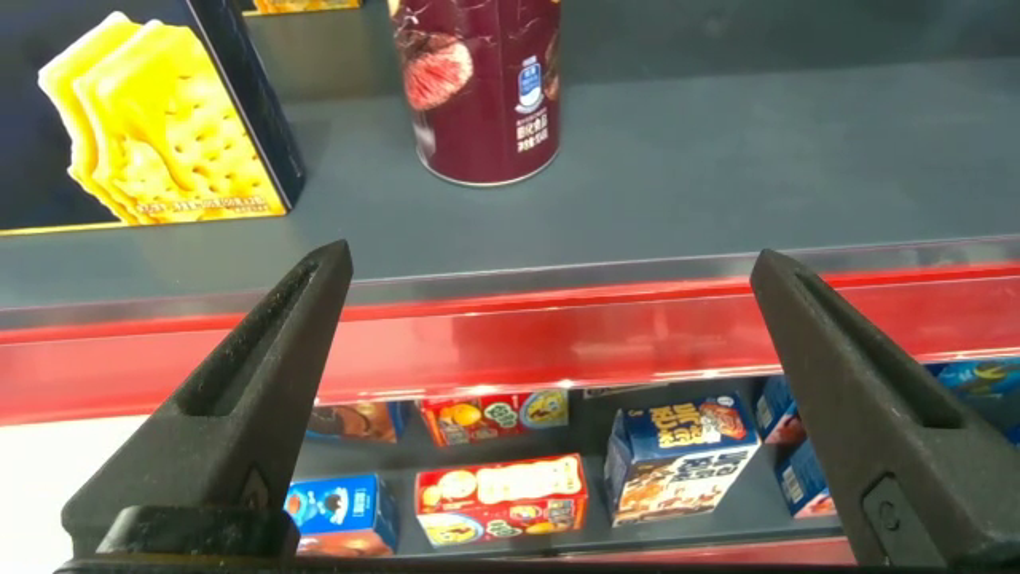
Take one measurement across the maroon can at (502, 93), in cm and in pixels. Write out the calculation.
Physical size ≈ 6.4 cm
Edges: (405, 93), (560, 93)
Size in the image = 560 − 405 = 155 px
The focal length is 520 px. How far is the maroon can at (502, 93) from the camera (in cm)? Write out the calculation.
Distance = focal length × physical size / size in the image = 520 × 6.4 / 155 = 21.5 cm
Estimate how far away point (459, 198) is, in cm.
22.8
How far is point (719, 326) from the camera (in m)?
0.21
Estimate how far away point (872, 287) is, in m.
0.20
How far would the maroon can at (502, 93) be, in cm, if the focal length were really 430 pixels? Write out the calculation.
Distance = focal length × physical size / size in the image = 430 × 6.4 / 155 = 17.8 cm
